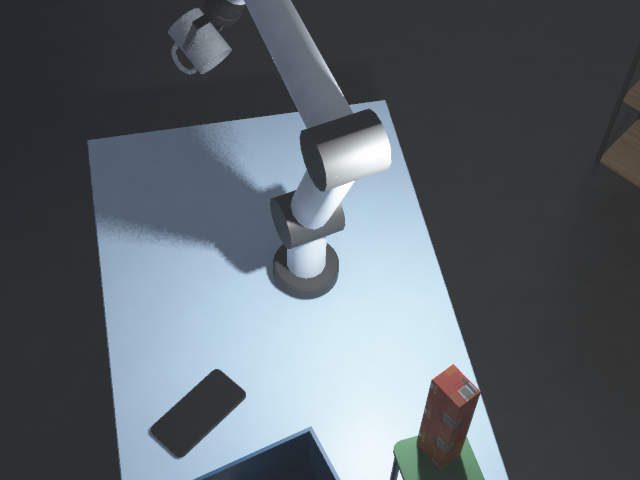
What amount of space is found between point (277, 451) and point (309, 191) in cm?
40.5

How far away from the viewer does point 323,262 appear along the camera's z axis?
1857 millimetres

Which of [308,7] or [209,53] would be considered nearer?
[209,53]

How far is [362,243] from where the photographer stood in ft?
6.409

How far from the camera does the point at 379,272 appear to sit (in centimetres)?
191.7

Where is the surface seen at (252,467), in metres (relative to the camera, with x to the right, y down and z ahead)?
(-0.105, 0.352, 1.604)

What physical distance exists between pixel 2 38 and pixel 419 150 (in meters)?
1.306

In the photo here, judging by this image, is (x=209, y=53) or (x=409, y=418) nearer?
(x=409, y=418)

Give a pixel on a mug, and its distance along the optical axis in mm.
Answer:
[202,45], 2036 mm

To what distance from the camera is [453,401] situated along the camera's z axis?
124.6 cm

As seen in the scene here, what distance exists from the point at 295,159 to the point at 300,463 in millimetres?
650

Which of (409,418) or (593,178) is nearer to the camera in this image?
(409,418)

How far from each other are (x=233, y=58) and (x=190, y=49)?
1069mm

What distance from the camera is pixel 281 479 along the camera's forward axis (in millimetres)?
1675

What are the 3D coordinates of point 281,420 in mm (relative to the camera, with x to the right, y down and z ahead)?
(-65, 303, 1739)

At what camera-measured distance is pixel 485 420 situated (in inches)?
68.82

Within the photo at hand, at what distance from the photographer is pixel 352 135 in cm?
141.9

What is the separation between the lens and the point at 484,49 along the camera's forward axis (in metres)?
3.149
